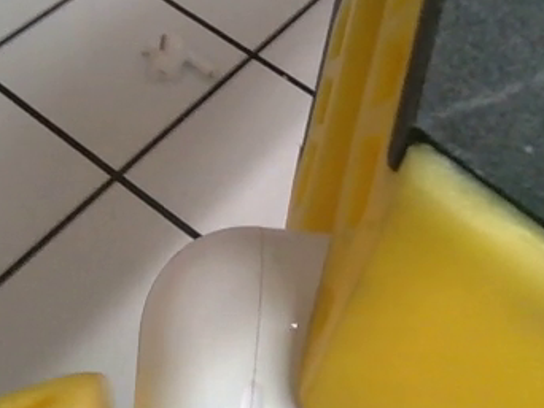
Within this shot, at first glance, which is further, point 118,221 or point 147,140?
point 147,140

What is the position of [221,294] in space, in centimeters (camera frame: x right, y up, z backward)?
(-0.6, -1.1, -7.6)

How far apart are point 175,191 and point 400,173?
9.39 inches

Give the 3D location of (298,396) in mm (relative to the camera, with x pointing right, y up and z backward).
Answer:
(3, -22, -75)

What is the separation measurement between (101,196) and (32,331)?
0.07 meters

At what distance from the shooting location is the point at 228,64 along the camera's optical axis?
0.33m

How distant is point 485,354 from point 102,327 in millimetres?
214

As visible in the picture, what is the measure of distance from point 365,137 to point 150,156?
0.767 ft

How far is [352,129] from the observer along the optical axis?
9.9 cm

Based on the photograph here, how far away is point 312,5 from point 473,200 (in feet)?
1.06

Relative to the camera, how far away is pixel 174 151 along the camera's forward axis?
296 mm

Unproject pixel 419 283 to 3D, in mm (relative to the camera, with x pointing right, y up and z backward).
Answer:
(13, -7, -56)

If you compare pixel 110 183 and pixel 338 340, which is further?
pixel 110 183

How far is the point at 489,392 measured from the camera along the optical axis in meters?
0.06

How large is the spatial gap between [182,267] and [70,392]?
24 millimetres

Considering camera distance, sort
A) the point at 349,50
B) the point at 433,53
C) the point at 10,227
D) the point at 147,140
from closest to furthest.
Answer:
1. the point at 433,53
2. the point at 349,50
3. the point at 10,227
4. the point at 147,140

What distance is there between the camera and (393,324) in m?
0.06

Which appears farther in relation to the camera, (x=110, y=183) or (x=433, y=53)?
(x=110, y=183)

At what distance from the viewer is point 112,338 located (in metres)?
0.25

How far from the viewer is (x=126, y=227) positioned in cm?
27.4

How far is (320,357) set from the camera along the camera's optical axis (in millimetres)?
69

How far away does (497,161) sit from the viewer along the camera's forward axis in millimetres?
49

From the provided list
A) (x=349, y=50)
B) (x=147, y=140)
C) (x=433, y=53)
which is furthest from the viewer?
(x=147, y=140)
